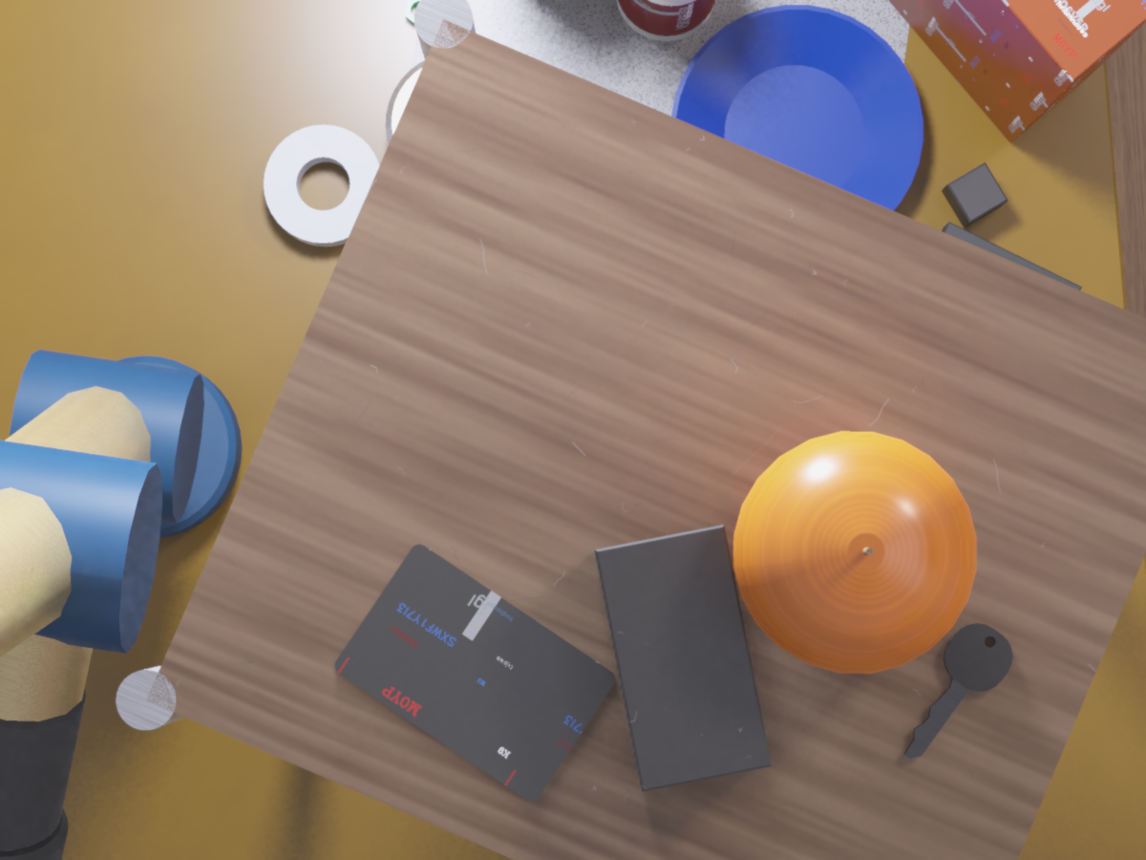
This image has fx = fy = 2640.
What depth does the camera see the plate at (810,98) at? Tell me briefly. 1.57 m, roughly.
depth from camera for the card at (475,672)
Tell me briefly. Depth: 0.93 m.
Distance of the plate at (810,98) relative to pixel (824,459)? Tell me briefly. About 0.73 m, straight-line.
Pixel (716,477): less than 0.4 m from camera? No.
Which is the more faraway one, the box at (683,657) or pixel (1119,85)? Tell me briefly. Pixel (1119,85), by depth.
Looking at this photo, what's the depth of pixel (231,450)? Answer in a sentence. The camera is 1.53 m from pixel (231,450).
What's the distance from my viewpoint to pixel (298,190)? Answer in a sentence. I'd estimate 1.57 m.
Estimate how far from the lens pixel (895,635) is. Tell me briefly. Close to 0.87 m.
